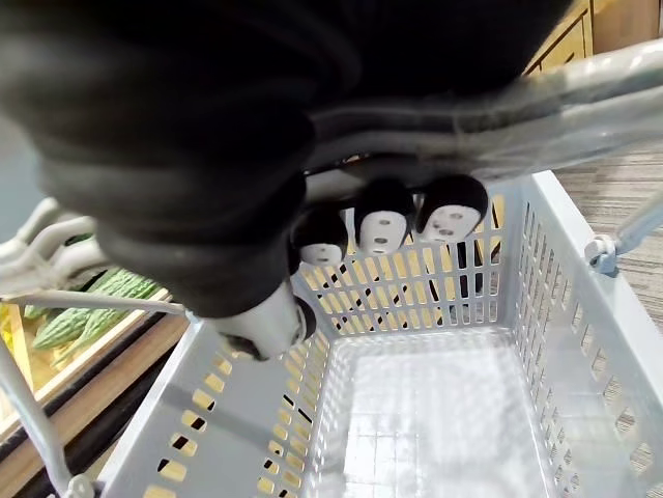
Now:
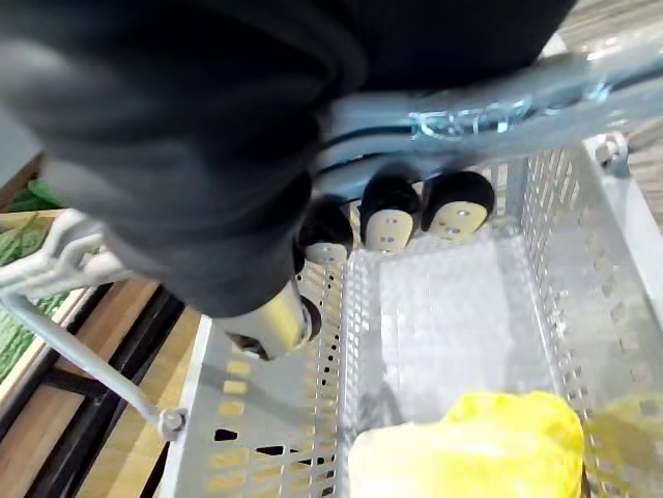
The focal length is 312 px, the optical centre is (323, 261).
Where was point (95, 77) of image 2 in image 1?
on the gripper
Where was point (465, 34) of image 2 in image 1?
on the gripper
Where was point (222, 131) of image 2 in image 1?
on the gripper
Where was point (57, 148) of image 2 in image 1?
on the gripper
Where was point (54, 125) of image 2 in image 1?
on the gripper
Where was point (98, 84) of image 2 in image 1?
on the gripper
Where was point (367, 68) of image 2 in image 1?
on the gripper
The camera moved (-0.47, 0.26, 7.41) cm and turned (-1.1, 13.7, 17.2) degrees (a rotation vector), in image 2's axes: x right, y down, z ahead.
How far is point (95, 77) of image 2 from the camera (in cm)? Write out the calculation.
Same point in image 1: it moves with the camera, so can't triangulate
Depth by eye ≈ 3.9 cm
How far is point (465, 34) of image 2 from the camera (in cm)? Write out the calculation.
Same point in image 1: it moves with the camera, so can't triangulate
Depth by eye ≈ 5.5 cm
